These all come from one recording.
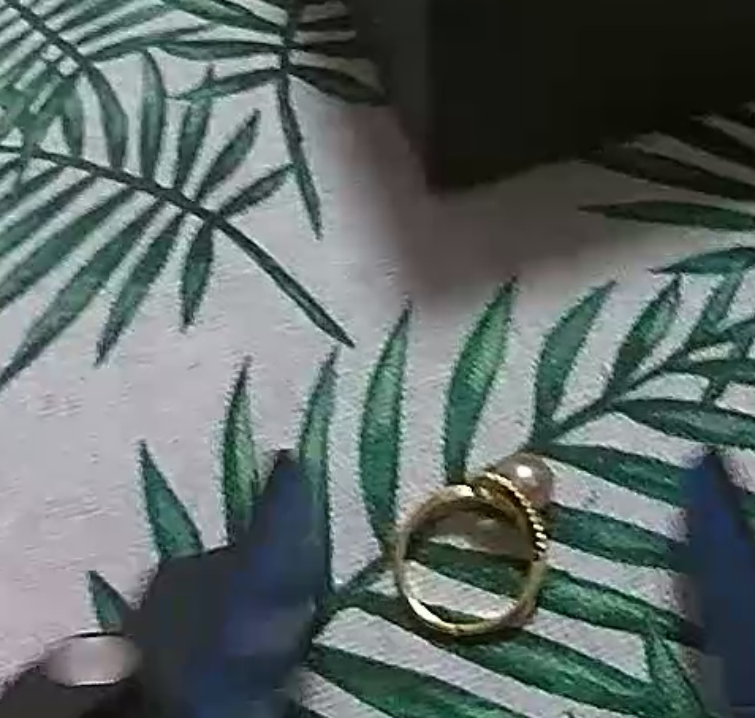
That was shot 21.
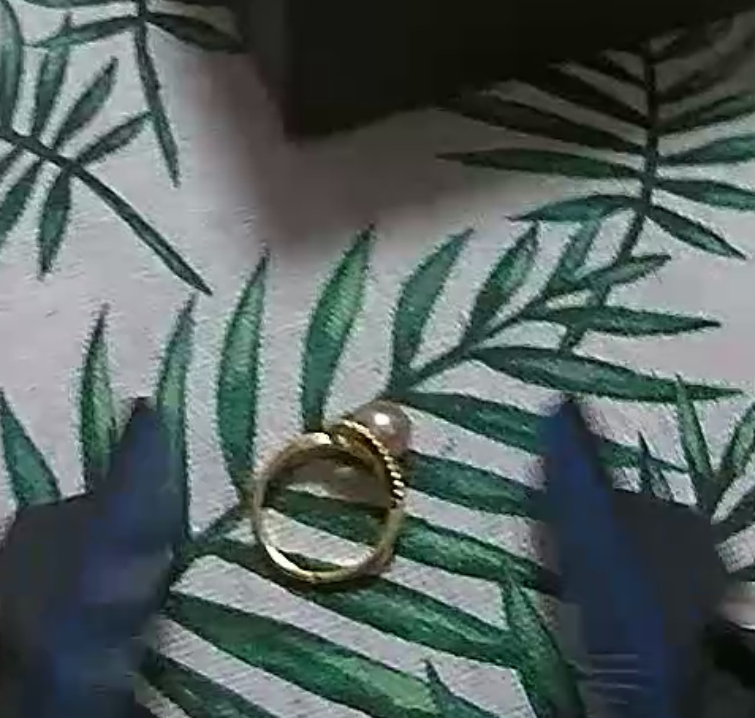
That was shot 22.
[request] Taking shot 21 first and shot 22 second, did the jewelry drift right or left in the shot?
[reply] left
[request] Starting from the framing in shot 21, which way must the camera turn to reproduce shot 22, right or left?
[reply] right
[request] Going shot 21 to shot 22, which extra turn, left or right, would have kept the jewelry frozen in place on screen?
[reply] left
